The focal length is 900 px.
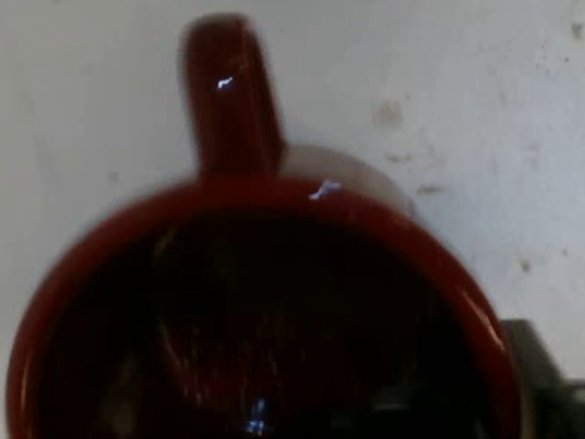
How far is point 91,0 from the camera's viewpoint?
0.286m

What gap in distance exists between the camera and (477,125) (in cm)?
26.5

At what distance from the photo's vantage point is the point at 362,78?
0.272 metres

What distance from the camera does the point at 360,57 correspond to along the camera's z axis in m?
0.272

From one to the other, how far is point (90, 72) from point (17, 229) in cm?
5.4

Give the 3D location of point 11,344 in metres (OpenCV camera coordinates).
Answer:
(-0.086, 0.038, 0.280)

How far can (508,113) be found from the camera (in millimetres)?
264

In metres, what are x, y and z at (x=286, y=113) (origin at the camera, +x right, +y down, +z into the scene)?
(-0.002, -0.032, 0.274)

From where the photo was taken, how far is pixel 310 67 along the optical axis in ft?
0.900

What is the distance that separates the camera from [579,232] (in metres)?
0.258

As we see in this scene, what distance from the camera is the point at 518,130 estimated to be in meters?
0.263

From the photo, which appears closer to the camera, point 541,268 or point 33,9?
point 541,268

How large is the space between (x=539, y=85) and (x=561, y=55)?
1.1cm

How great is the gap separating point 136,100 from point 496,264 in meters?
0.121

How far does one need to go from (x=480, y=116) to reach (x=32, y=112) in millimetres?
138

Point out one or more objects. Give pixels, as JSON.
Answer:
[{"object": "red mug", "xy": [255, 369]}]
